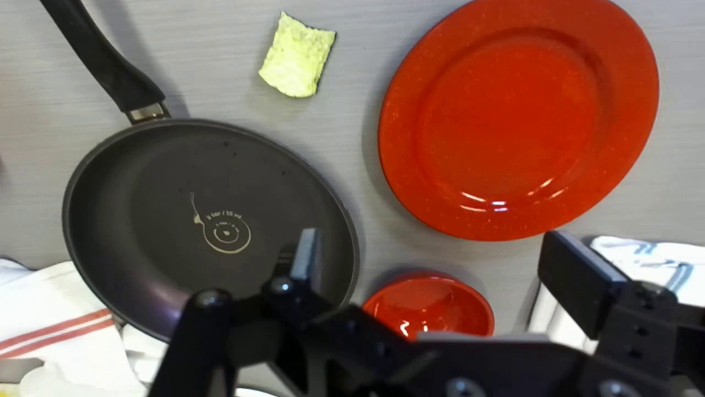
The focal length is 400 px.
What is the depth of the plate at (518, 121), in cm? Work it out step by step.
Actual size ~ 26.0 cm
Opposite edges: (379, 121), (654, 121)
Size in the image = 654 - 379 = 275 px
Depth = focal length * actual size / size in the image = 400 * 26.0 / 275 = 37.8 cm
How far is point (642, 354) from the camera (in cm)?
8.4
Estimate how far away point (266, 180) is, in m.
0.448
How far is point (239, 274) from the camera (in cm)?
51.6
